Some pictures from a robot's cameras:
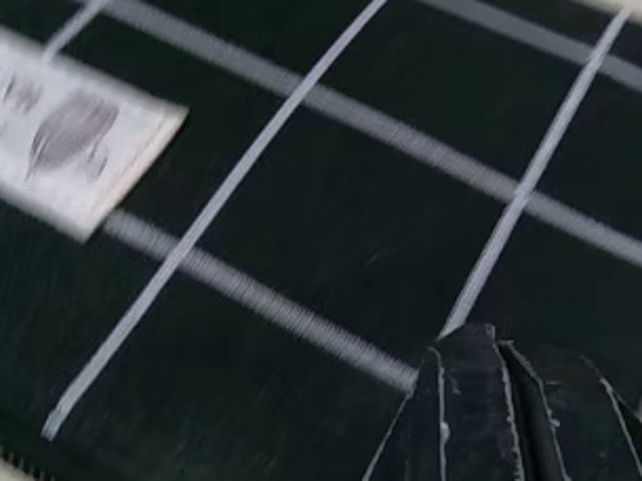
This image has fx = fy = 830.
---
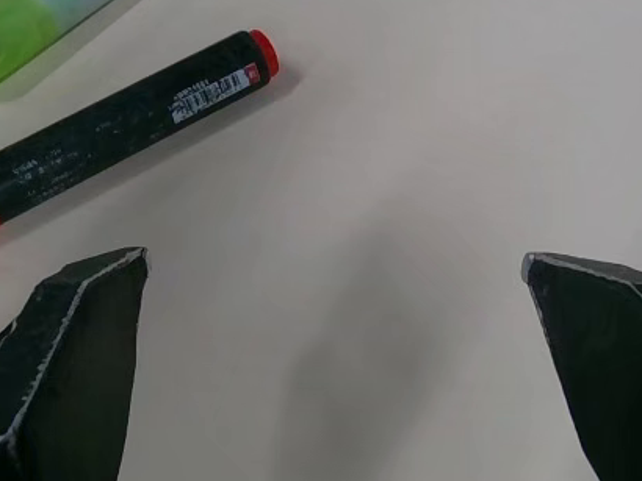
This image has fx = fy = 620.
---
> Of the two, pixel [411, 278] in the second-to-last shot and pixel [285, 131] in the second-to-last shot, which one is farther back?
pixel [285, 131] in the second-to-last shot
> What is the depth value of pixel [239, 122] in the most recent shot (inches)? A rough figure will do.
8 inches
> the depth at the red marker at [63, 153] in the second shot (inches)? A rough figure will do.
7 inches
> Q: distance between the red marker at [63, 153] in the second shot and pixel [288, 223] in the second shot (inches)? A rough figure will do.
3 inches
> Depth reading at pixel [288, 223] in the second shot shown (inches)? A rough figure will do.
7 inches
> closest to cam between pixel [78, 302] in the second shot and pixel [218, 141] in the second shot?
pixel [78, 302] in the second shot
